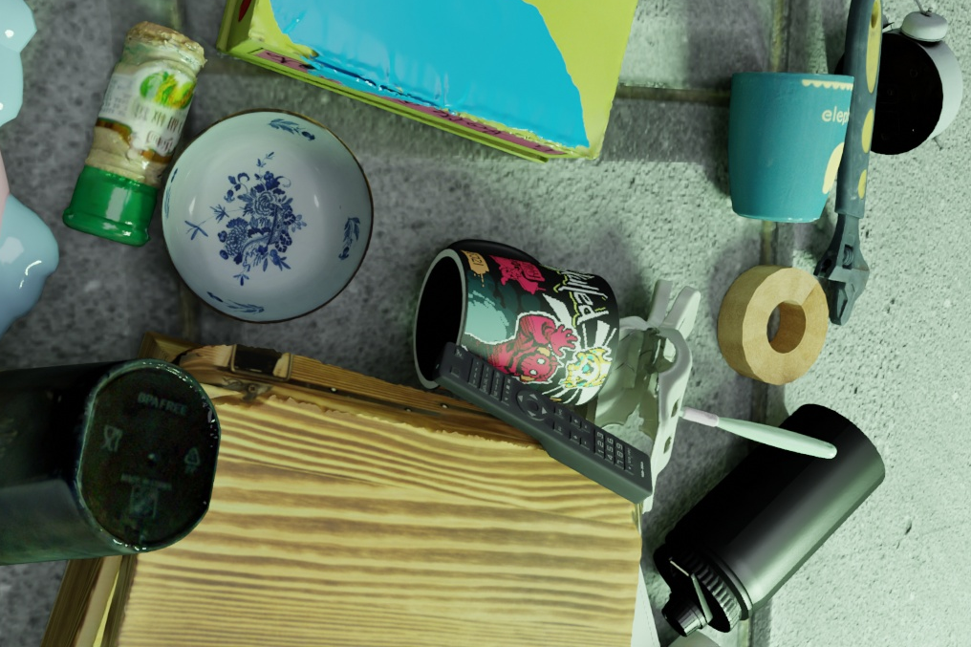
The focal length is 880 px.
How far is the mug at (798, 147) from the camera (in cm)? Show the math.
Edges: (790, 73), (790, 223)
Physical size ~ 11.2 cm
Size in the image = 223 - 73 = 150 px
Depth = focal length * physical size / size in the image = 880 * 11.2 / 150 = 65.7 cm
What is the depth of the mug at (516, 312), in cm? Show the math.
Edges: (412, 325), (619, 325)
Physical size ~ 12.6 cm
Size in the image = 619 - 412 = 207 px
Depth = focal length * physical size / size in the image = 880 * 12.6 / 207 = 53.6 cm
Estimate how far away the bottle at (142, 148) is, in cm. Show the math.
Edges: (169, 27), (101, 237)
Physical size ~ 11.4 cm
Size in the image = sqrt((169 - 101)**2 + (237 - 27)**2) = 221 px
Depth = focal length * physical size / size in the image = 880 * 11.4 / 221 = 45.4 cm
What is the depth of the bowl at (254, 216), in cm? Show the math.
Edges: (265, 109), (263, 323)
Physical size ~ 11.9 cm
Size in the image = sqrt((265 - 263)**2 + (323 - 109)**2) = 214 px
Depth = focal length * physical size / size in the image = 880 * 11.9 / 214 = 48.9 cm
